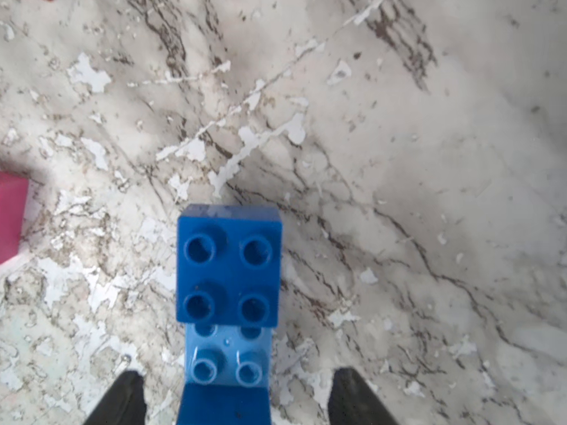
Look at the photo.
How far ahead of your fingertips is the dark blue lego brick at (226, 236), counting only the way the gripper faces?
1.1 inches

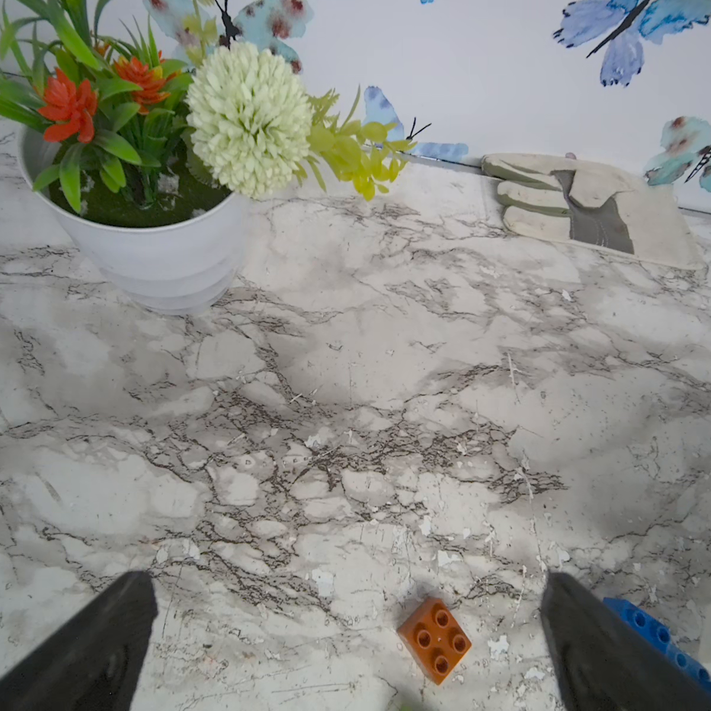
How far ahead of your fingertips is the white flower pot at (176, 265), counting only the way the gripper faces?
7.2 inches

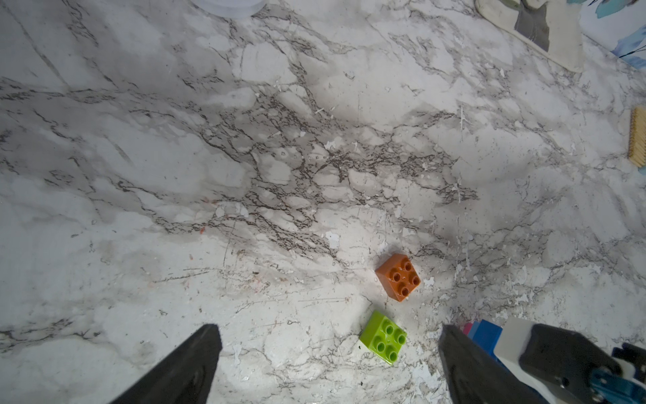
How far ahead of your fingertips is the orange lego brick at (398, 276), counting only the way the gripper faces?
4.1 inches

